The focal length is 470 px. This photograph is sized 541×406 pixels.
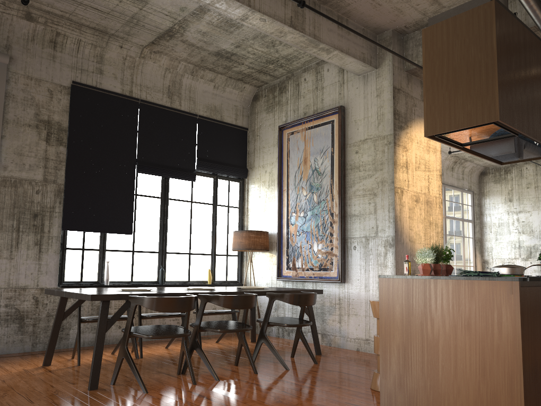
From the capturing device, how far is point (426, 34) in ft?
14.4

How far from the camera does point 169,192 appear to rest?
29.8 feet

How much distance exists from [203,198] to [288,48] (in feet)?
11.0

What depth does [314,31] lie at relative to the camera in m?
6.99

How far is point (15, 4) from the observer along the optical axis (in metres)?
7.27

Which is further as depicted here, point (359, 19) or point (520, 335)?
point (359, 19)

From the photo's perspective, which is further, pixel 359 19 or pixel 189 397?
pixel 359 19

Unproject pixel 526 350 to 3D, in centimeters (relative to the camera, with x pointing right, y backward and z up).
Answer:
(190, -346, -110)

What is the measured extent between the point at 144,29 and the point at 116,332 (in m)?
5.15

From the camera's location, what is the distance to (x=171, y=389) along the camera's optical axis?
16.3ft

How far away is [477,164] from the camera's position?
56.3 feet

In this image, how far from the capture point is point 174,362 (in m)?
6.45

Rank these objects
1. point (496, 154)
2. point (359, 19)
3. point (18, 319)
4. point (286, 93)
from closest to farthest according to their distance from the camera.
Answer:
point (496, 154) → point (18, 319) → point (359, 19) → point (286, 93)

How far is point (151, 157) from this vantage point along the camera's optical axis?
882 centimetres

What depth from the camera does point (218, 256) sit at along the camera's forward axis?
31.8 ft

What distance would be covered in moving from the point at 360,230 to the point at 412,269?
3.41 feet

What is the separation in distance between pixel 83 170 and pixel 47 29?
2.31m

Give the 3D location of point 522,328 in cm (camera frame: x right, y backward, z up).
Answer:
(185, -344, -93)

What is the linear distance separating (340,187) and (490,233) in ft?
37.8

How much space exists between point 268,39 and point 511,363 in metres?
6.52

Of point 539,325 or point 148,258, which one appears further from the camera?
point 148,258

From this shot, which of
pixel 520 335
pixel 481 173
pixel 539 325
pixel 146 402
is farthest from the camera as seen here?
pixel 481 173

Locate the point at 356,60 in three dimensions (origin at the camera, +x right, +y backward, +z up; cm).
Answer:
(139, -765, 230)
